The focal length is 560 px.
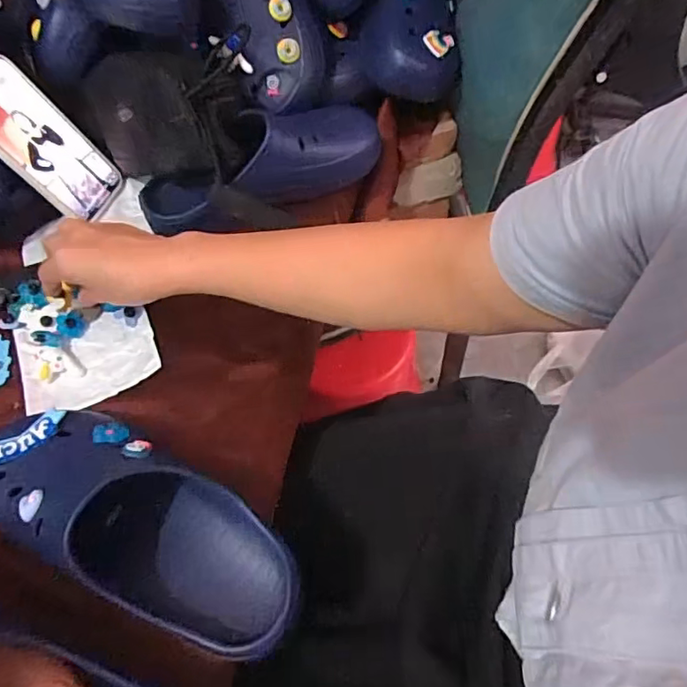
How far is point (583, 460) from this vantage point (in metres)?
0.278

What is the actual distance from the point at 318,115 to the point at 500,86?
198 millimetres

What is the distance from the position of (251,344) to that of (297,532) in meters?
0.168

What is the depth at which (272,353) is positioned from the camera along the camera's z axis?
1.625 ft

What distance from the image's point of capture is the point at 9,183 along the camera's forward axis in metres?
0.527

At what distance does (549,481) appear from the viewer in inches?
11.97

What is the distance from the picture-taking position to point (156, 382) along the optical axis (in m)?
0.475

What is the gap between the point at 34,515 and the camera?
1.193 feet

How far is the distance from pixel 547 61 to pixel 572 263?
32.6cm

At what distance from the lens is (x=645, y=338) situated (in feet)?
0.840

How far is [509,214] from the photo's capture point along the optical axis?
0.328m

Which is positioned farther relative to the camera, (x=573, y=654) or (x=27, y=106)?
(x=27, y=106)

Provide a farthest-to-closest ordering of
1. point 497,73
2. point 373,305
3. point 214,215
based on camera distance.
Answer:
point 497,73 → point 214,215 → point 373,305

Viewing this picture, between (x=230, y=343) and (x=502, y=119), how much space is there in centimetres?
39.3

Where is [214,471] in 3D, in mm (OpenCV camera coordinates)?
(-103, 101, 445)

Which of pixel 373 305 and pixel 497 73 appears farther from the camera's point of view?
pixel 497 73

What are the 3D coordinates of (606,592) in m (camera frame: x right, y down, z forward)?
(0.113, 0.107, 0.246)

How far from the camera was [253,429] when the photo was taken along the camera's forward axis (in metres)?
0.460

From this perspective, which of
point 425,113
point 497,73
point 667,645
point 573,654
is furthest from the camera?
point 425,113

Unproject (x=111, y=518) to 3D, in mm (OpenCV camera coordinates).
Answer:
(-169, 128, 406)

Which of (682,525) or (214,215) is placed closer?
(682,525)

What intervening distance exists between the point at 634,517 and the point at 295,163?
17.37 inches

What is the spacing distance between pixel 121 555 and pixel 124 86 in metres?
0.426
